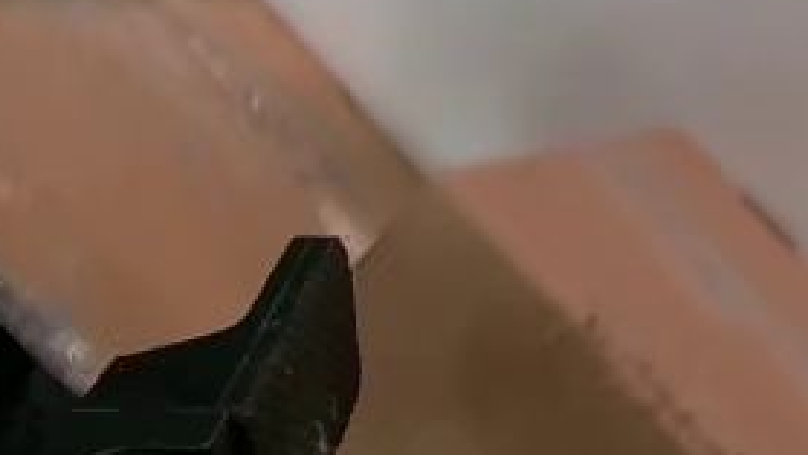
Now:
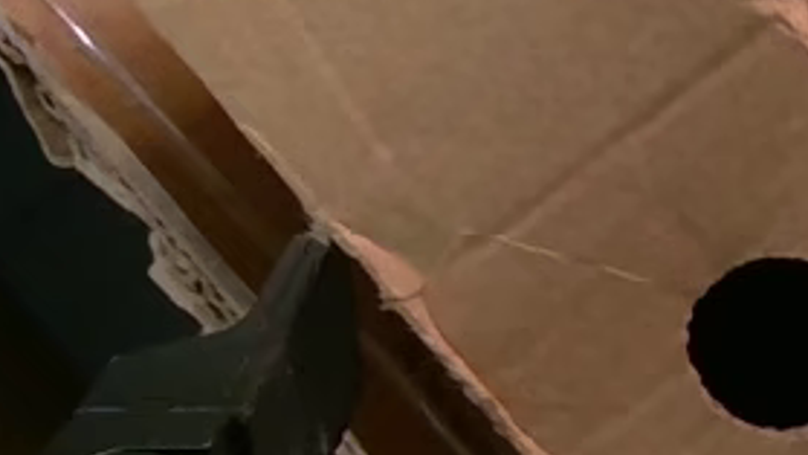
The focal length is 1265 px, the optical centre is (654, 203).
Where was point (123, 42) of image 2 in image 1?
out of view
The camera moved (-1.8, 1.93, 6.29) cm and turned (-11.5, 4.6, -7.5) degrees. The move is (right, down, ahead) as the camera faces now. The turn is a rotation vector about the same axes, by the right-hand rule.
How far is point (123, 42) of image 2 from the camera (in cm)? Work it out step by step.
In image 1: out of view, so can't triangulate
Depth by eye ≈ 17.9 cm
